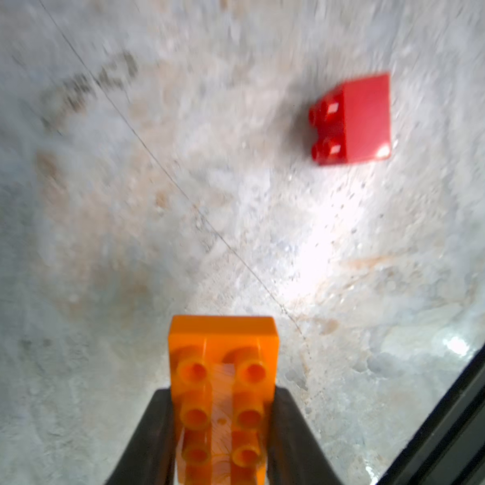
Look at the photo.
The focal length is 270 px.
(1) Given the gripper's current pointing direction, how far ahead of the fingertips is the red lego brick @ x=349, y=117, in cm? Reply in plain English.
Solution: The along-axis distance from the fingertips to the red lego brick @ x=349, y=117 works out to 6.1 cm.
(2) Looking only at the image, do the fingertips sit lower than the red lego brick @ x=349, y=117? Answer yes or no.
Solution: Yes.
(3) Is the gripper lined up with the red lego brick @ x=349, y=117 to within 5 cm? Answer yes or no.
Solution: No.
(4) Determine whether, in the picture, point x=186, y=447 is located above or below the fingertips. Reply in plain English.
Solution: In the picture, point x=186, y=447 is below the fingertips.
